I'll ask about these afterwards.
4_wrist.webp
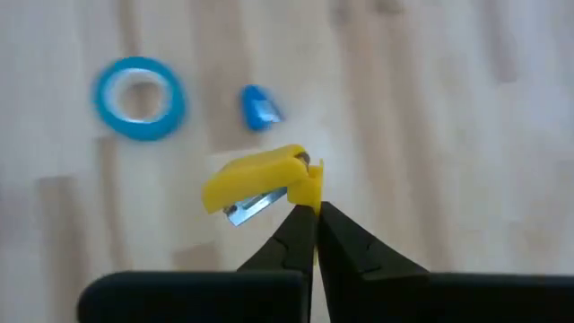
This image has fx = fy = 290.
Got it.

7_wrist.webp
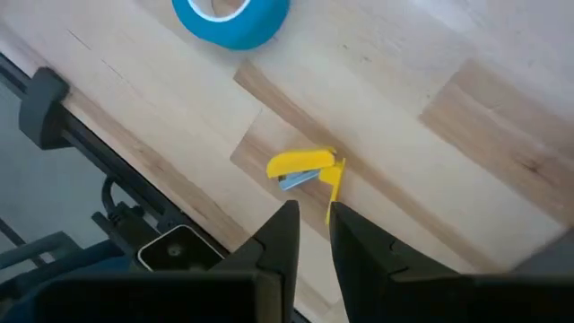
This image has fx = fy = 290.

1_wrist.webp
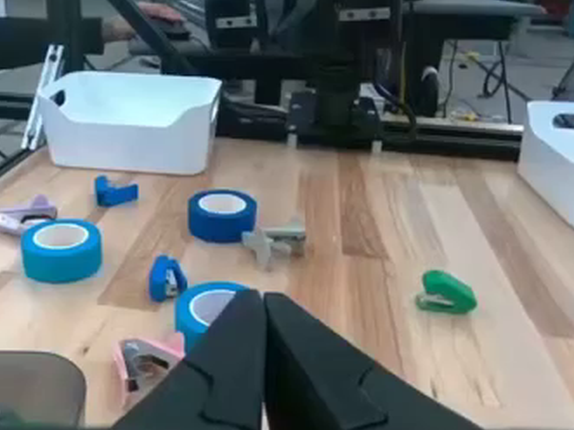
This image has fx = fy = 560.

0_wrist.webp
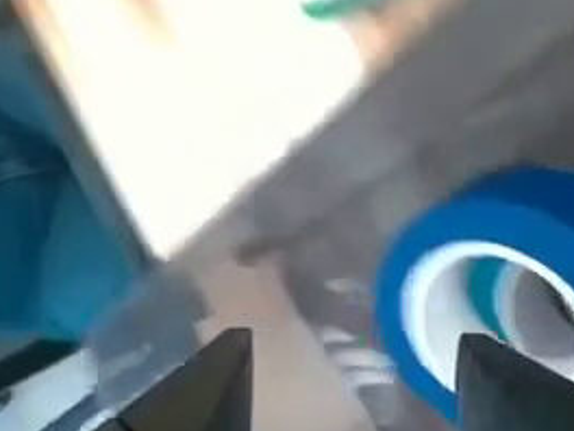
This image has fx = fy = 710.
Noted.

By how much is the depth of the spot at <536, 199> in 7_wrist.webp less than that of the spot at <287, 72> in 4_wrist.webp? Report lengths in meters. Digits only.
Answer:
0.123
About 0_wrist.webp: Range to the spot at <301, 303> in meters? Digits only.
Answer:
0.267
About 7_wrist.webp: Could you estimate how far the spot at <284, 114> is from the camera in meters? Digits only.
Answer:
0.175
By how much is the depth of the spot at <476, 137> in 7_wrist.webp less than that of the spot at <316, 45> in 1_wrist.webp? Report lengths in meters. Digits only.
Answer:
0.380
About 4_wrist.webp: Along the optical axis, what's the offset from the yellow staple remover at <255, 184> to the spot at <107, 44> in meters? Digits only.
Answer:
0.137
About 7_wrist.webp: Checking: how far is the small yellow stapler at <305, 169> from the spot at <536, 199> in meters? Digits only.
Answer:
0.116
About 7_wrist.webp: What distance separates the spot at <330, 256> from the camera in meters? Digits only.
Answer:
0.184
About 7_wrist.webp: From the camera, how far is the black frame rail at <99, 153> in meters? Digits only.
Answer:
0.224
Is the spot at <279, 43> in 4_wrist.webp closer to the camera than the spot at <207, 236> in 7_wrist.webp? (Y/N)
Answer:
N
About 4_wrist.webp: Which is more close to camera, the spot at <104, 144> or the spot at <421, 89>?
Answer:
spot at <104, 144>
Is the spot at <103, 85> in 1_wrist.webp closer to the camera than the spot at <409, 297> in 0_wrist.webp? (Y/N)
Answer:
N
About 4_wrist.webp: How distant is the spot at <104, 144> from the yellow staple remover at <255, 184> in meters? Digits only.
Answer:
0.190
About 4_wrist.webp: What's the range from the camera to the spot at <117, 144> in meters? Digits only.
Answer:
0.234
